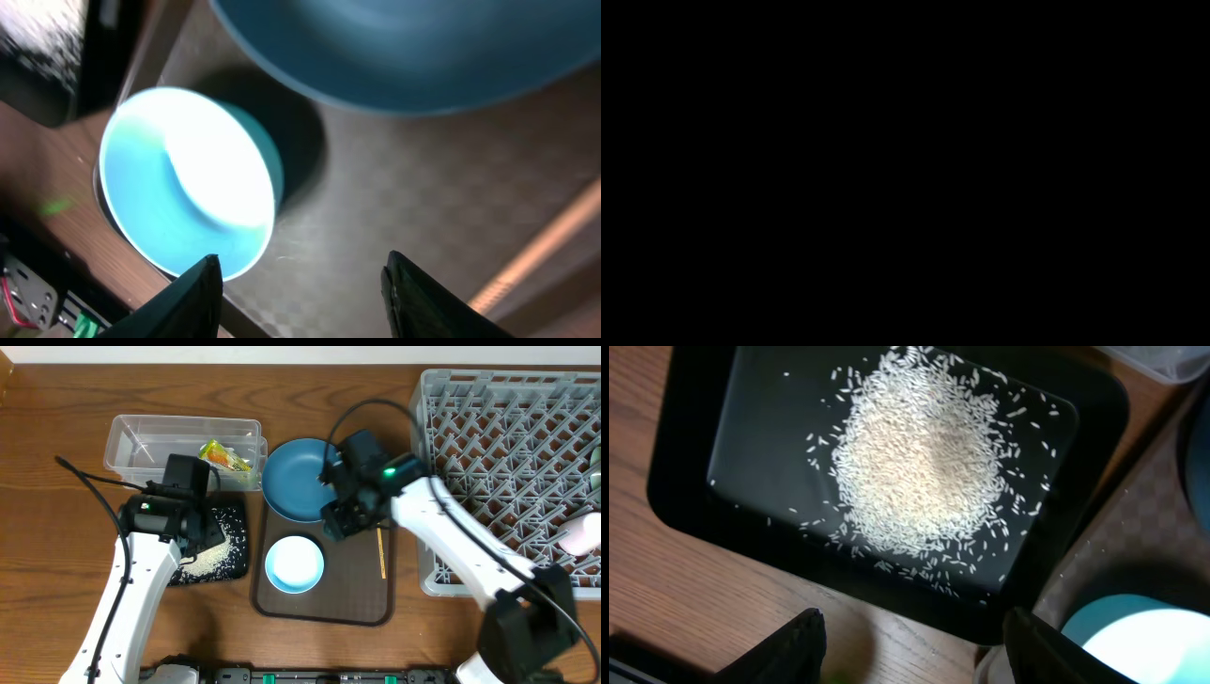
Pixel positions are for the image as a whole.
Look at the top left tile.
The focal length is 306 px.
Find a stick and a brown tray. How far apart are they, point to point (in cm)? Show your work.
Stick: pixel (545, 244), depth: about 16.8 cm
Brown tray: pixel (301, 297), depth: about 22.9 cm
Difference across the image: about 14.6 cm
Depth difference = 22.9 - 16.8 = 6.1 cm
Straight-line distance = sqrt(difference across the image^2 + depth difference^2) = sqrt(14.6^2 + 6.1^2) = 15.8 cm
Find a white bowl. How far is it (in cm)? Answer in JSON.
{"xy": [188, 178], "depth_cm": 22.8}
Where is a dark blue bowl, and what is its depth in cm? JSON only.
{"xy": [394, 57], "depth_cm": 15.7}
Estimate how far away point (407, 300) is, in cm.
7.6
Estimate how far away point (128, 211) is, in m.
0.207
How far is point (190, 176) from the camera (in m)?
0.226
